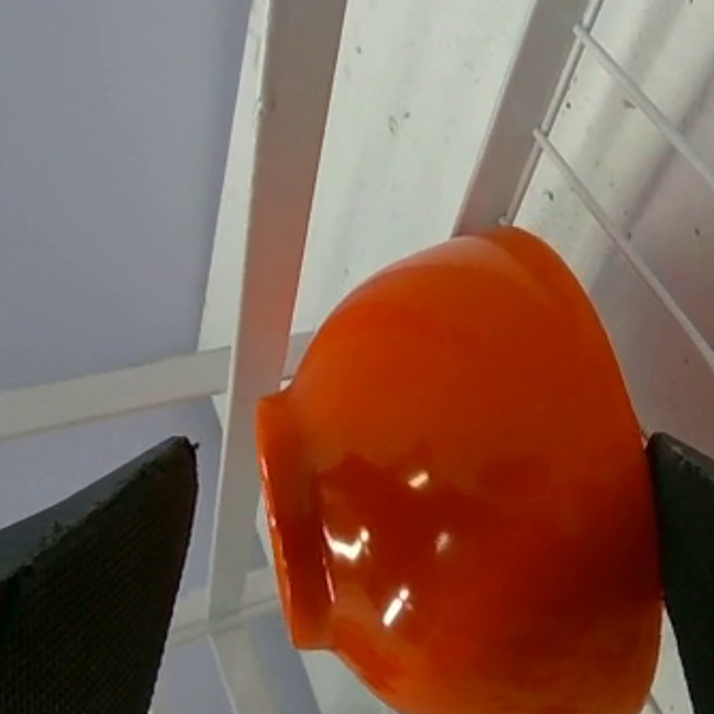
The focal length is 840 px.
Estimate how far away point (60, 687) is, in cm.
9.5
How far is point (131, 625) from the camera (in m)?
0.118
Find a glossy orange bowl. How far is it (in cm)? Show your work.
Position in the image: (460, 499)
Edges: (270, 529), (647, 466)
Span in pixels = sqrt((647 - 270)**2 + (529 - 466)**2) = 382 px
Physical span ~ 6.1 cm
Distance = focal length * physical span / span in pixels = 840 * 6.1 / 382 = 13.4 cm
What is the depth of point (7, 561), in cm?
9.2
